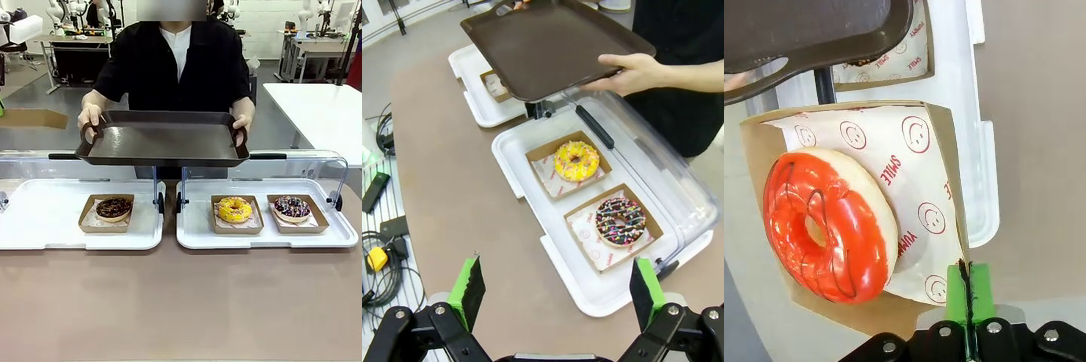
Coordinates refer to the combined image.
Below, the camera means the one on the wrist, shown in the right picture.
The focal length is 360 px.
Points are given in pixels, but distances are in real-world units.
how far away is the point at (982,191) from the point at (798,0)
Reply in plain English.
Roughly 0.340 m in a straight line.

What distance is there between the point at (839,31) and the point at (782,324)? Reply in plain English.
Straight line: 2.048 m.

If I'm looking through this camera, how far away is the point at (839,31)? Reply in plain English.
Roughly 0.259 m.

How much farther away does the point at (1052,177) sit than the point at (752,11)? Reply in plain English.
That's about 0.207 m.

quick q: the point at (782,324) farther from cam than the point at (1050,56)? True or false?
True

